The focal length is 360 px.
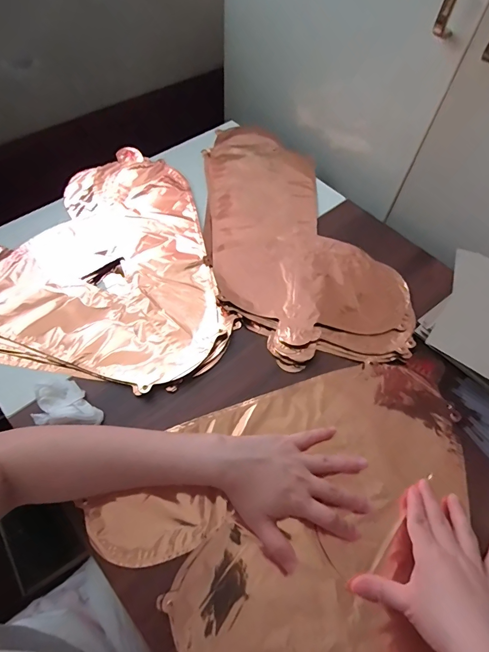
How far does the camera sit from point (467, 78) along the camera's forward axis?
45.8 centimetres

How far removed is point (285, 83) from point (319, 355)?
2.842ft

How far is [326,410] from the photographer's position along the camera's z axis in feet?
1.319

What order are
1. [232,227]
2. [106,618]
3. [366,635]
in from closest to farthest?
[366,635]
[106,618]
[232,227]

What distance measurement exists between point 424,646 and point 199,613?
19.8 centimetres

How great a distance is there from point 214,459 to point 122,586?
13.9cm

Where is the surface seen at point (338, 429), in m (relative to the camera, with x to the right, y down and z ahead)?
(0.103, 0.115, 0.390)

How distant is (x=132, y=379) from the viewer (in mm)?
406

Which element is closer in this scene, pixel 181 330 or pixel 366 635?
pixel 366 635

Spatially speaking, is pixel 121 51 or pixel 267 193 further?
pixel 121 51

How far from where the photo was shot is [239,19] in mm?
806

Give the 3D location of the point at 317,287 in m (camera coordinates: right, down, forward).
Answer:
(0.099, -0.051, 0.498)

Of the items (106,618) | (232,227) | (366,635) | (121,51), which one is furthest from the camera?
(121,51)

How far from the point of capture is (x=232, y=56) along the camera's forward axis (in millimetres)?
832

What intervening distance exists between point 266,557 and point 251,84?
99.7 cm

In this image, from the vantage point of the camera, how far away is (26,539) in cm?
70.5

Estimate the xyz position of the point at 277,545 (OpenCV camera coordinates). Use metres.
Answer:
(0.030, 0.196, 0.306)

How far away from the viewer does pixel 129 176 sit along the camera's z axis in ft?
2.003

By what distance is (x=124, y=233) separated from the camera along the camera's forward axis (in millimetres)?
521

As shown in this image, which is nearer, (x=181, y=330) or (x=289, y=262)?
(x=181, y=330)

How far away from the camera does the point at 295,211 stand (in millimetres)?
572

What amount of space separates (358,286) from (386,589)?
348mm

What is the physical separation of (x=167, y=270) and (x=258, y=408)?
0.744 ft
